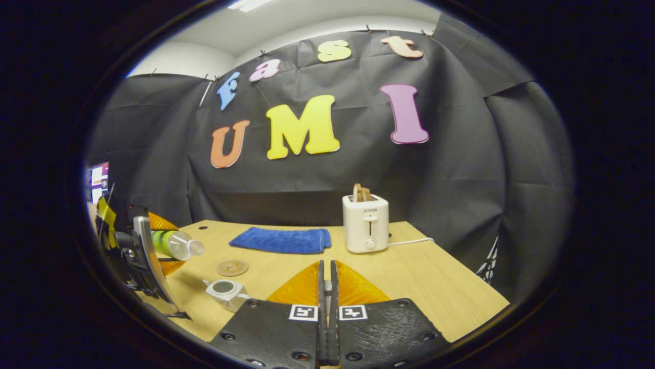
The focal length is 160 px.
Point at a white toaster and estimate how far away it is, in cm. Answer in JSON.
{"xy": [365, 213], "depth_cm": 41.9}
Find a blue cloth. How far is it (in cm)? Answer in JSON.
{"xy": [308, 241], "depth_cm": 51.4}
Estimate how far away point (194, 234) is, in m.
0.54
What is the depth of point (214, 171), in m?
0.81
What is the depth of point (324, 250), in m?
0.48
